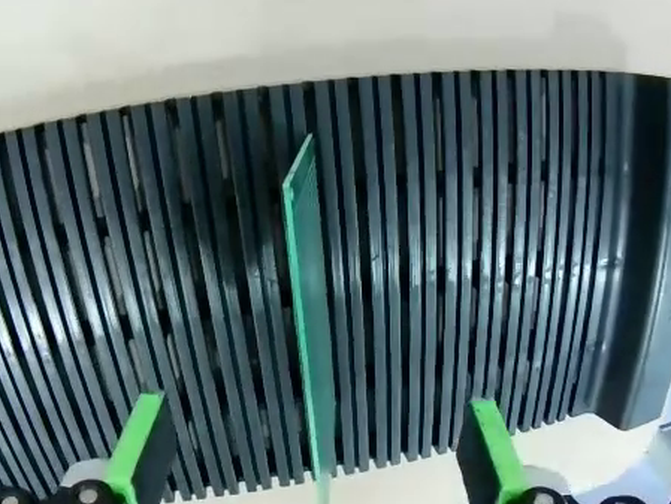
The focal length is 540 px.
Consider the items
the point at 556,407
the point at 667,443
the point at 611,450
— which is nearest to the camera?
the point at 556,407

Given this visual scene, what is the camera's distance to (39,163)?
0.166 m

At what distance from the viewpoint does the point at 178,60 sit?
7.29 inches

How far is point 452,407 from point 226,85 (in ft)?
0.571

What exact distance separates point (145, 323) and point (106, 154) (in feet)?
0.220

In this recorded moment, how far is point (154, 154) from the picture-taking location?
0.583 ft

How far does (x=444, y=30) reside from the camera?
7.95 inches

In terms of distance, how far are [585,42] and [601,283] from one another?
0.113m

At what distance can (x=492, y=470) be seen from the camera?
10.9 cm

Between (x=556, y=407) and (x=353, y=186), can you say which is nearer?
(x=353, y=186)

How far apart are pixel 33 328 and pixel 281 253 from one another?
103 millimetres

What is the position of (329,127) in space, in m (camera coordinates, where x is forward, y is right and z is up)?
(0.184, -0.002, 0.043)

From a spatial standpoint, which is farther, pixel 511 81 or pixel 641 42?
pixel 641 42

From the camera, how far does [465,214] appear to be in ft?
0.682

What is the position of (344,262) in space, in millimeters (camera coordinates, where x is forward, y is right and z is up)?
(205, 3, -4)

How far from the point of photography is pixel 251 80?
0.635 feet

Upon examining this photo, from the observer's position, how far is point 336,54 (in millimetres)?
197

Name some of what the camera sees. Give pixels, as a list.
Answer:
- pale-green BCB (308, 320)
